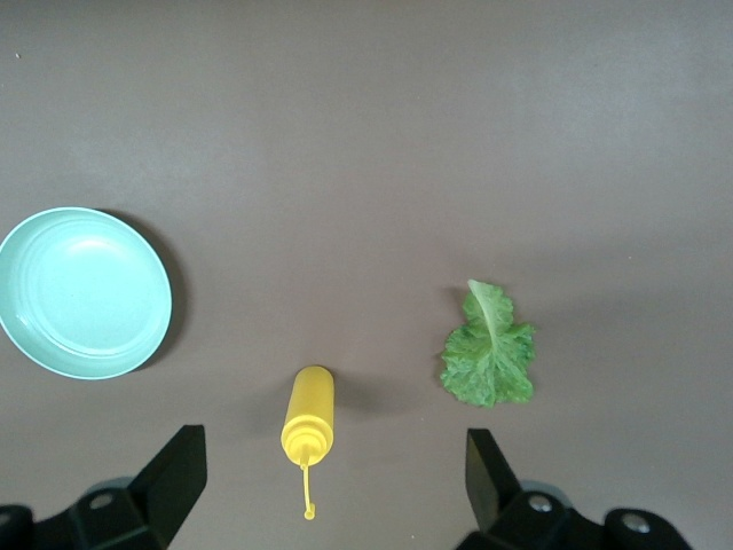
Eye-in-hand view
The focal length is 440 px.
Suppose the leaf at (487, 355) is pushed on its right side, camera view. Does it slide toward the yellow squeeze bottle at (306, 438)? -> yes
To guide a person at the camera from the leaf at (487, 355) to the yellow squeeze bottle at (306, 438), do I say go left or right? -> left
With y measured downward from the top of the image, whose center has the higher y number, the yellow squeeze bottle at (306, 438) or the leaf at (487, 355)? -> the yellow squeeze bottle
